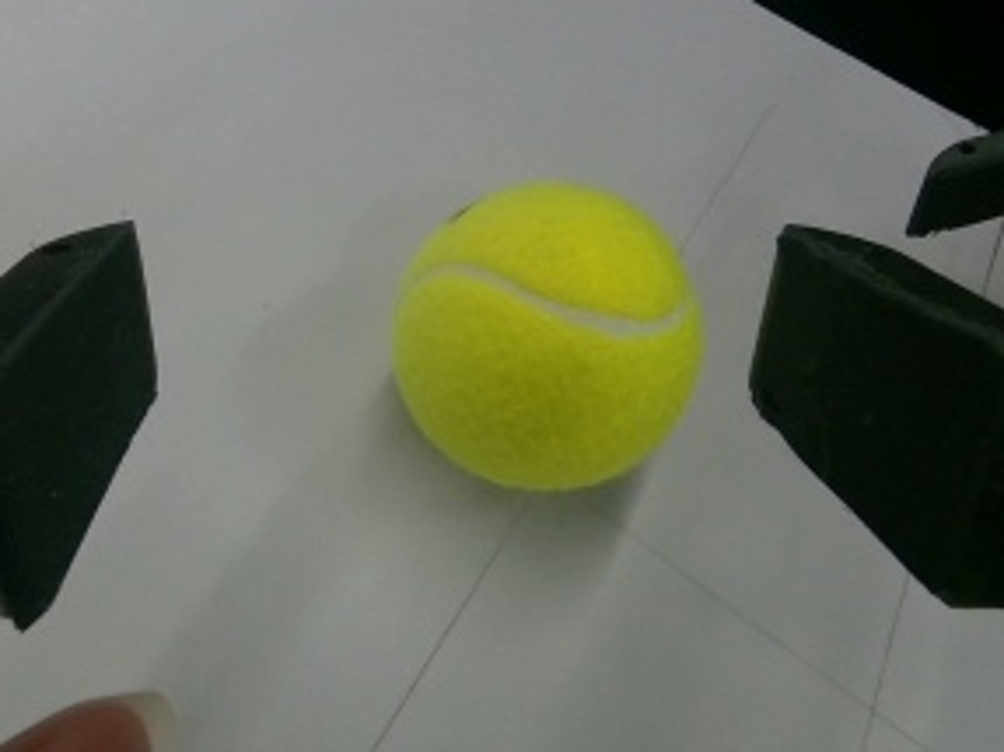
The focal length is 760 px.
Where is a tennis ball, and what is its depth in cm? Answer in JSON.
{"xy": [547, 348], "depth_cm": 13.8}
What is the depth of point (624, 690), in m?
0.17
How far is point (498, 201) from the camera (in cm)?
15.3
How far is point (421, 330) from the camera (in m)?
0.15
